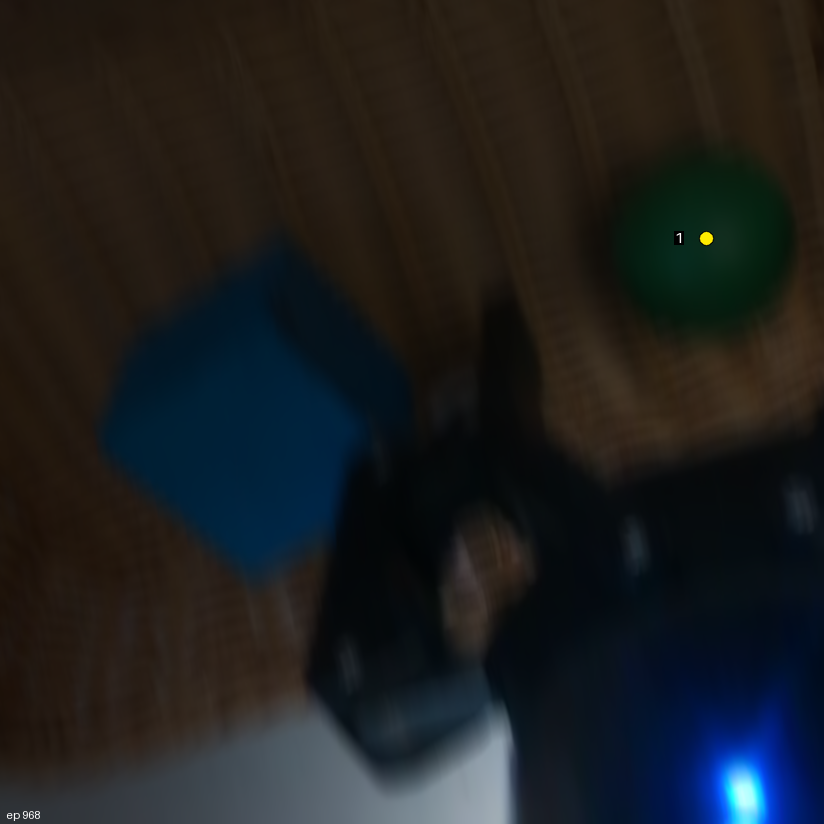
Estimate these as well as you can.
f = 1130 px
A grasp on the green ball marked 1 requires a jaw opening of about 4cm.
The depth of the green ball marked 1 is 25cm.
